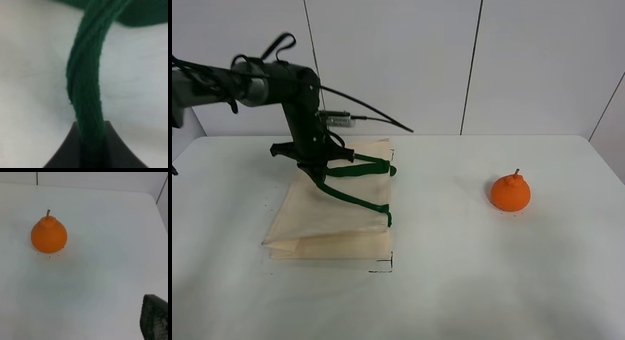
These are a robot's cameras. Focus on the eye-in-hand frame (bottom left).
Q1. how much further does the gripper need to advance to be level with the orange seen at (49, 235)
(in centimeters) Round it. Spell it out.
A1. Thirty-five centimetres.

